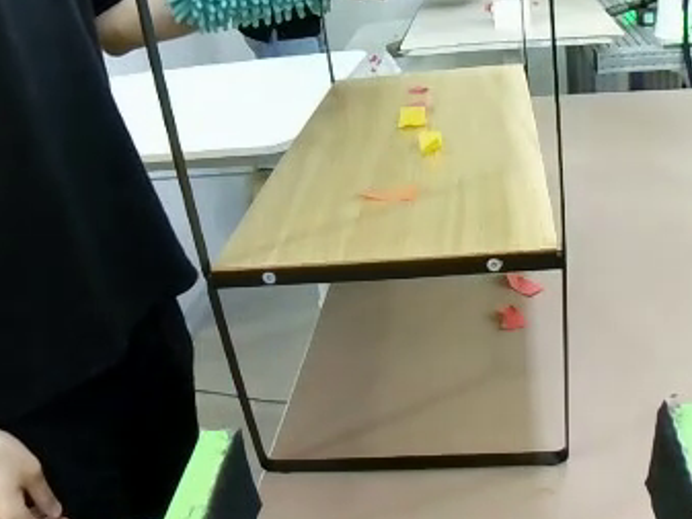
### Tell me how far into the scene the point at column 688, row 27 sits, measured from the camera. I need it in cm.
~183.3 centimeters

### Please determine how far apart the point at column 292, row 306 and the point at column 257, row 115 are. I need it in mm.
~1071 millimeters

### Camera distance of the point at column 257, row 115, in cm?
~127.7 centimeters

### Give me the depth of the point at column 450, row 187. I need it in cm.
~47.3 centimeters

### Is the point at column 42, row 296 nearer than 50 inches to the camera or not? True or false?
true

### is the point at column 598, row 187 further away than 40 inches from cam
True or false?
false

